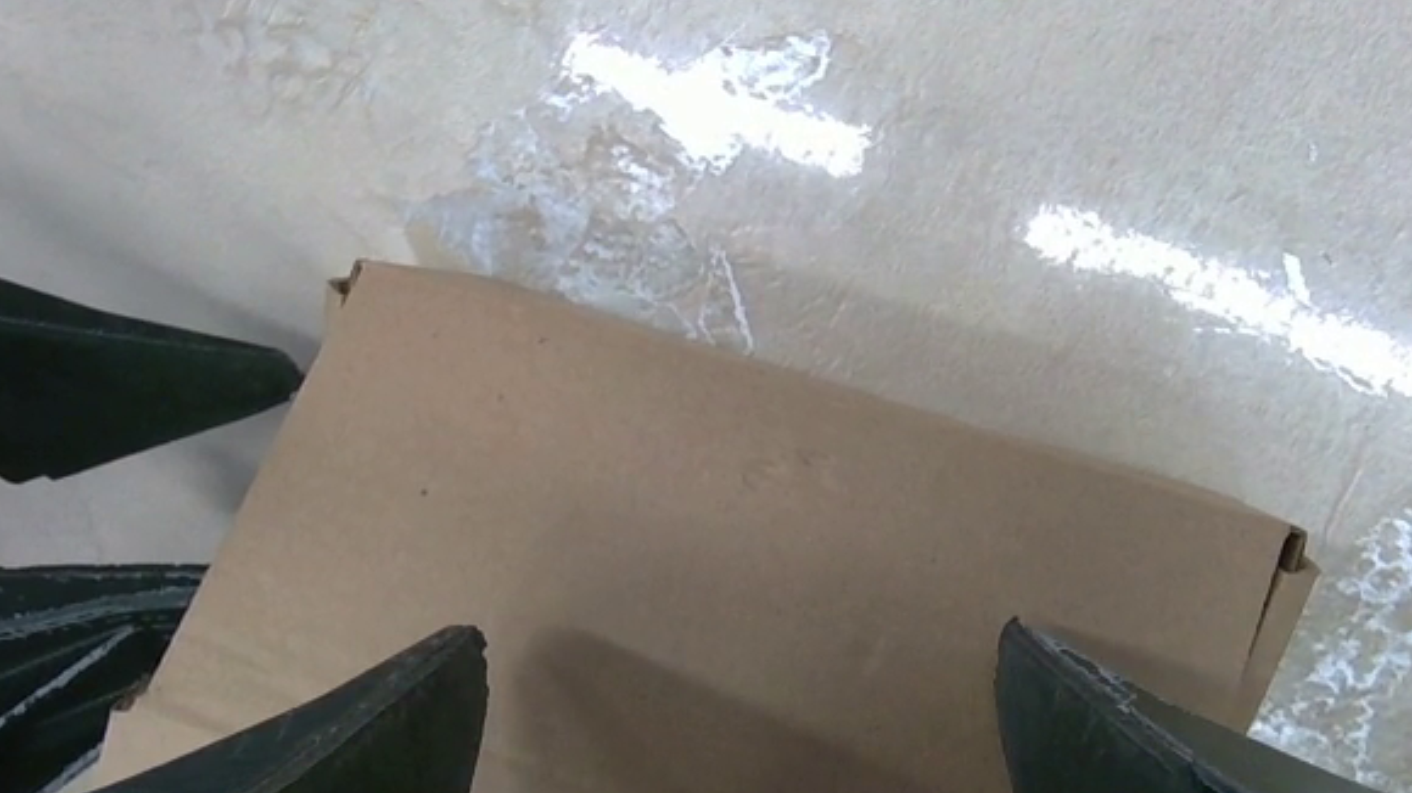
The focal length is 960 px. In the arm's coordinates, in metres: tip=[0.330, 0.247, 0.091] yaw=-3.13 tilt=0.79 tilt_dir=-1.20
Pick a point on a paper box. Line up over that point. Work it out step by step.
Paper box: at (738, 575)
Where the gripper would land: (752, 631)
Error right in the picture ≈ -0.004 m
Error up in the picture ≈ 0.008 m
Picture right, in the arm's axes = (cos(yaw), sin(yaw)) = (cos(-3.13), sin(-3.13)) = (-1.000, -0.012)
Picture up, in the arm's axes = (-sin(yaw), cos(yaw)) = (0.012, -1.000)
Move = error right × picture right + error up × picture up = -0.004 × (-1.000, -0.012) + 0.008 × (0.012, -1.000) = (0.004, -0.008) m
Goal = tip + move = (0.330, 0.247) + (0.004, -0.008) = (0.334, 0.239) m
Distance to move = √(0.004² + (-0.008)²) = 0.009 m
Lined up before moving (within 0.02 m)? 0.009 < 0.02, so yes
